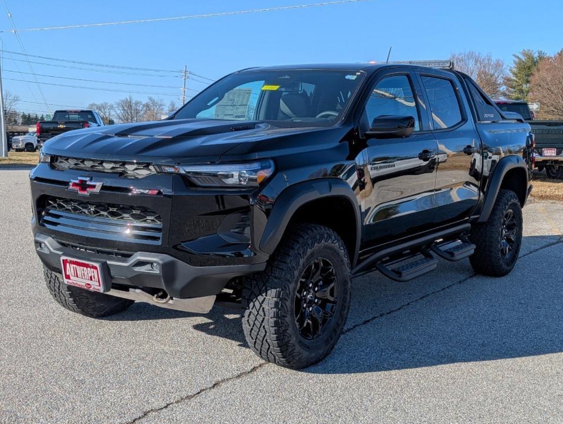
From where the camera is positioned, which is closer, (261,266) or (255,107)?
(261,266)

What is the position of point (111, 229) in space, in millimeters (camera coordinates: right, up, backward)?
(-913, -91, -3317)

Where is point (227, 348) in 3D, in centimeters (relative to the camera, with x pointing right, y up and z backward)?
(-35, -87, -394)

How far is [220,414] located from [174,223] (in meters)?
0.98

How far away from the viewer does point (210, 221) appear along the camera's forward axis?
3193 millimetres

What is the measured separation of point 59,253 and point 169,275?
0.77 metres

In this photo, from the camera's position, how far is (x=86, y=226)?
341cm

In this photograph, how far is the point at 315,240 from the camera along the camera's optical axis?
3.56 meters

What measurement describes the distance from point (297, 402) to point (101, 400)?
1.00 m

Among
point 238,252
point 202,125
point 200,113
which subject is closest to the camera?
point 238,252

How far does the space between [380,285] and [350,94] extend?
208 cm

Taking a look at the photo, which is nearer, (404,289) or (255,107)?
(255,107)

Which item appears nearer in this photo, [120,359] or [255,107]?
[120,359]

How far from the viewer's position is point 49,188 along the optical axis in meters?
3.59

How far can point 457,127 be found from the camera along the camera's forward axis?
529cm

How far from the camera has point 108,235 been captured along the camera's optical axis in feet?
10.9

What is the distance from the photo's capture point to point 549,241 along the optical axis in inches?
310

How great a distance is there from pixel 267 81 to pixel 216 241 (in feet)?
6.45

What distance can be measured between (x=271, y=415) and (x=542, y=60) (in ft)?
236

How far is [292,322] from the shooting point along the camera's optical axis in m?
3.51

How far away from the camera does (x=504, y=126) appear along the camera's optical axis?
6098 millimetres

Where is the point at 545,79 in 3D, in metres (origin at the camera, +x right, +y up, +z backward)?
(23.78, 11.93, -55.71)

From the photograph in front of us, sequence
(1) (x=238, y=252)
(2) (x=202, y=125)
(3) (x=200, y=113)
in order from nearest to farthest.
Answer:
(1) (x=238, y=252) < (2) (x=202, y=125) < (3) (x=200, y=113)
